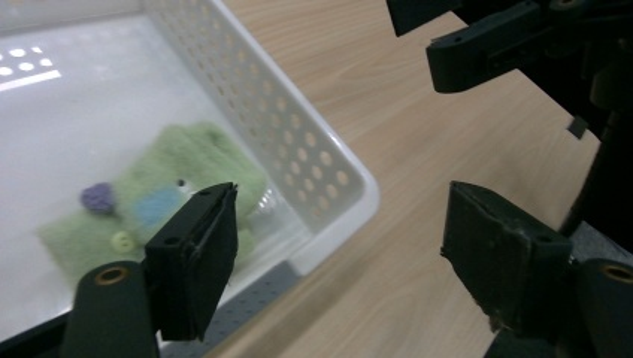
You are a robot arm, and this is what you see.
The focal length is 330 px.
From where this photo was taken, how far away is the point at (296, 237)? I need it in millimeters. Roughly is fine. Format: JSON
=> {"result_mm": 233}
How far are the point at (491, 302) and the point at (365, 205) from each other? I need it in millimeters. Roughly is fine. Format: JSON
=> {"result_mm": 91}
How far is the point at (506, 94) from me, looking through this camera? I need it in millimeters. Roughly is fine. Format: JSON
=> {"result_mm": 415}
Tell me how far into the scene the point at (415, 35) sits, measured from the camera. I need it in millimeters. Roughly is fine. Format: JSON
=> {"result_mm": 424}
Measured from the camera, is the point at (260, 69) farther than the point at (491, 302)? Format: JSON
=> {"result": true}
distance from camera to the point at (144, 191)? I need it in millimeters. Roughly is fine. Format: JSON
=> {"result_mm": 171}
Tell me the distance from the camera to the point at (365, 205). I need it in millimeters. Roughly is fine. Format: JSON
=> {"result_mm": 164}
